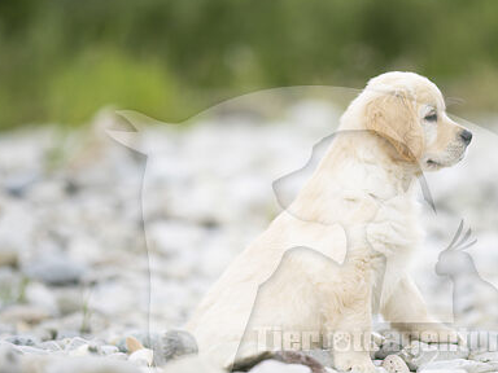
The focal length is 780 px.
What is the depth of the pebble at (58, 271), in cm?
446.9
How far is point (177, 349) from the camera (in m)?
2.643
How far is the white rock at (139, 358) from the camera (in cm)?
277.9
